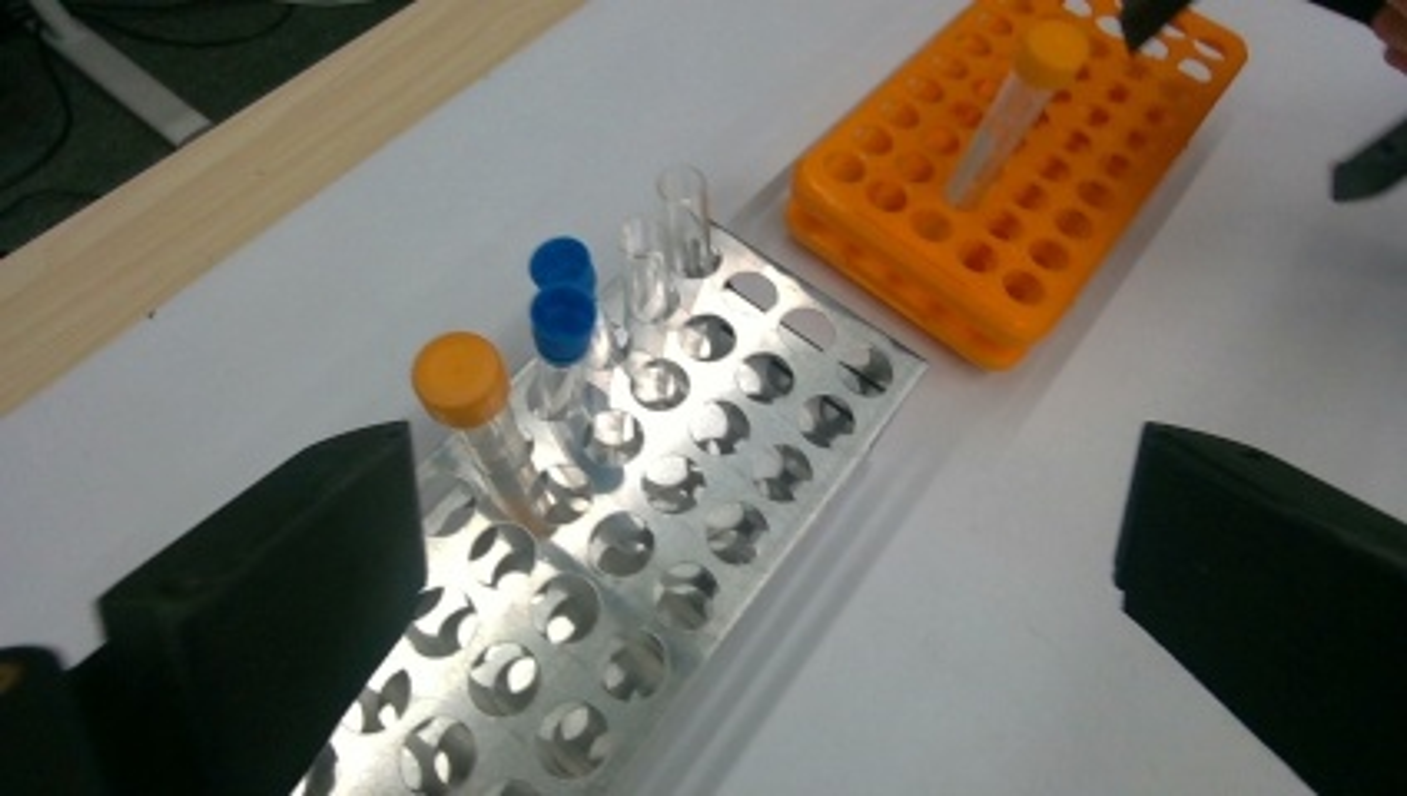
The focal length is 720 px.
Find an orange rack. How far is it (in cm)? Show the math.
Location: (980, 270)
Edge pixels: (909, 60), (1129, 219)
Size in the image = sqrt((1129 - 909)^2 + (219 - 60)^2) = 271 px
Actual size: about 12.3 cm
Distance from the camera = focal length * actual size / size in the image = 720 * 12.3 / 271 = 32.7 cm
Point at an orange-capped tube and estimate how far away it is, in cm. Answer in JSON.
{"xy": [462, 379], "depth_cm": 16.4}
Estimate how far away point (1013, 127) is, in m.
0.255
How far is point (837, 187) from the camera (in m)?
0.300
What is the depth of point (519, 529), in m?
0.204
